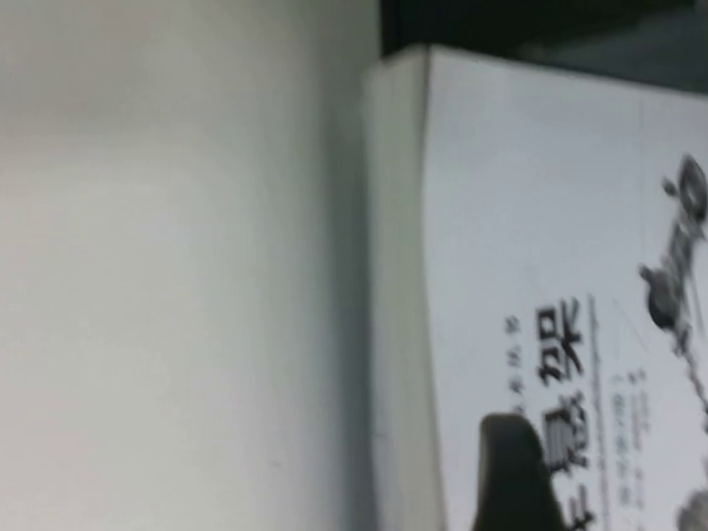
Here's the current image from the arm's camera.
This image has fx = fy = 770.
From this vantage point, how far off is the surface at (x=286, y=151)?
I'd say 8.6 inches.
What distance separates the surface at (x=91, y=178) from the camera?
7.0 inches.
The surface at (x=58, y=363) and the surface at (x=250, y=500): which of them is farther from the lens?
The surface at (x=250, y=500) is farther.
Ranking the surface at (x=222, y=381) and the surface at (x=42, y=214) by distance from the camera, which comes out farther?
The surface at (x=222, y=381) is further.
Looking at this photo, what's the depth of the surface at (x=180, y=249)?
It's roughly 7.7 inches from the lens.
